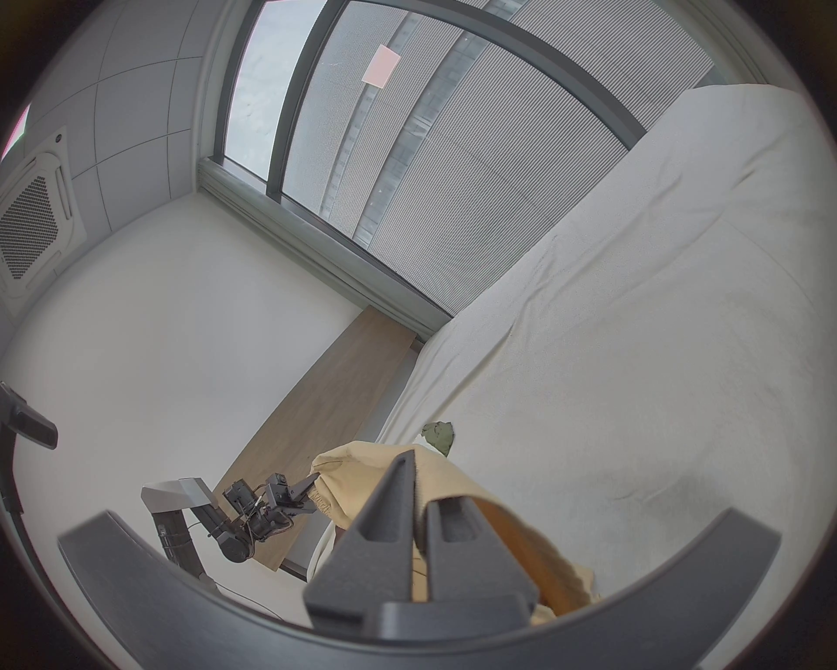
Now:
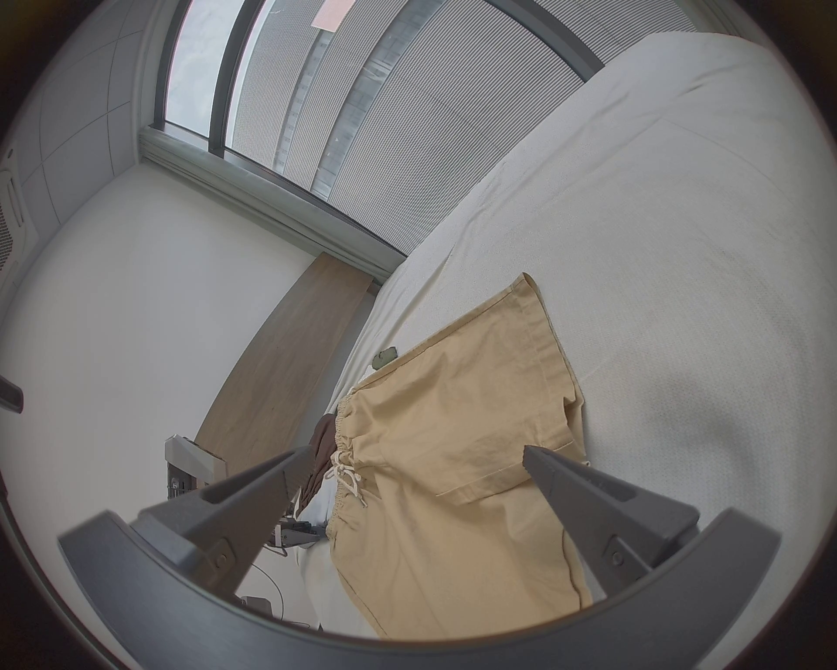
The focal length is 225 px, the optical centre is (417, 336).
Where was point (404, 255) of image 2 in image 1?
[449, 315]
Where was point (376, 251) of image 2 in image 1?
[420, 308]
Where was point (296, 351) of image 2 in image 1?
[336, 403]
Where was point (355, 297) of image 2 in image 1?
[397, 352]
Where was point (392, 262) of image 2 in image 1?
[435, 320]
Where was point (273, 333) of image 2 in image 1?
[315, 382]
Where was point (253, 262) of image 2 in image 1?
[301, 308]
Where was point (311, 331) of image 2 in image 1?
[353, 384]
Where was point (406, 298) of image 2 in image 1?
[457, 367]
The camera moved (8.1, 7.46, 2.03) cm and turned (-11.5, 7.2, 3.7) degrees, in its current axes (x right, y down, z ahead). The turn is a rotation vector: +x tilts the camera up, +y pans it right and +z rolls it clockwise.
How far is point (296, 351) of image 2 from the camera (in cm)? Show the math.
Same point in image 1: (336, 403)
Lens distortion: too large to triangulate
Estimated depth ≈ 104.3 cm
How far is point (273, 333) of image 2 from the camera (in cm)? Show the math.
Same point in image 1: (315, 382)
Lens distortion: too large to triangulate
Estimated depth ≈ 101.9 cm
